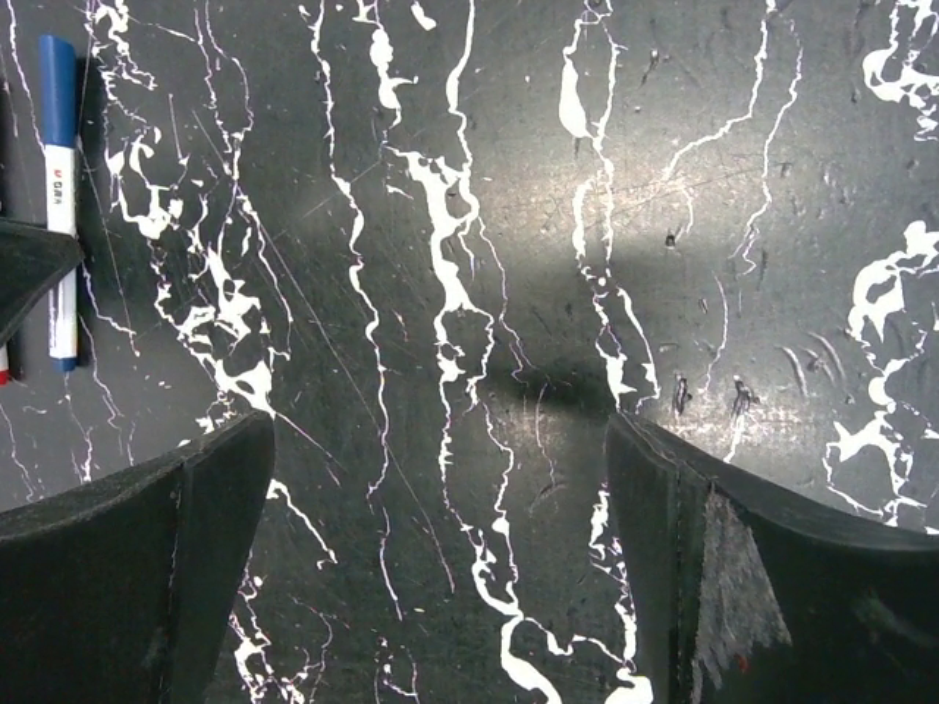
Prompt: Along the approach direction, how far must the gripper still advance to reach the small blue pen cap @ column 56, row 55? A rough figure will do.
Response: 16 cm

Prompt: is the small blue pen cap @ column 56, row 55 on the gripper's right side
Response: No

